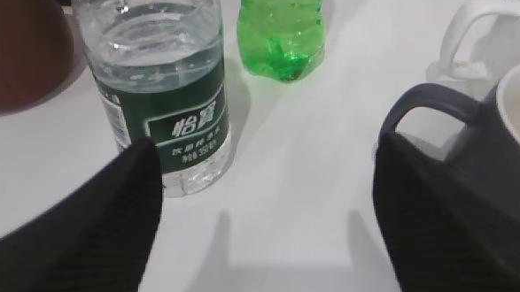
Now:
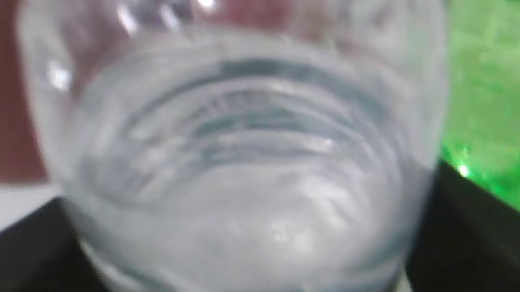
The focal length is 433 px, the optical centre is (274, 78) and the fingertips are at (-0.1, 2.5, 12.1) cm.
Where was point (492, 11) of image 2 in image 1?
out of view
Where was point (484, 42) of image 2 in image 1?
out of view
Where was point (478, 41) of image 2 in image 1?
out of view
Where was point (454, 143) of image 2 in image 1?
[270, 38]
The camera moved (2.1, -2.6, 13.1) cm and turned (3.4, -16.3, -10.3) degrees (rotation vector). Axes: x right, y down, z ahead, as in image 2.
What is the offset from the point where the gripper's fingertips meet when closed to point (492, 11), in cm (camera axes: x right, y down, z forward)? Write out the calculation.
In image 1: out of view, so can't triangulate
Depth by eye ≈ 10.6 cm
Right of the camera = (x - centre x) * depth / focal length = (492 - 274) * 10.6 / 433 = 5.3 cm
Down from the camera = (y - centre y) * depth / focal length = (11 - 78) * 10.6 / 433 = -1.6 cm
Offset = (right, down, depth) - fingertips = (5.3, -1.6, 10.6) - (-0.1, 2.5, 12.1) = (5.4, -4.1, -1.5) cm
Between the fingers? no
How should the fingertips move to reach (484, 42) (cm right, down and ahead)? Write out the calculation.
In image 1: out of view, so can't triangulate
Depth by eye ≈ 11.3 cm
Right of the camera = (x - centre x) * depth / focal length = (484 - 274) * 11.3 / 433 = 5.5 cm
Down from the camera = (y - centre y) * depth / focal length = (42 - 78) * 11.3 / 433 = -0.9 cm
Offset = (right, down, depth) - fingertips = (5.5, -0.9, 11.3) - (-0.1, 2.5, 12.1) = (5.6, -3.4, -0.8) cm
Between the fingers? no
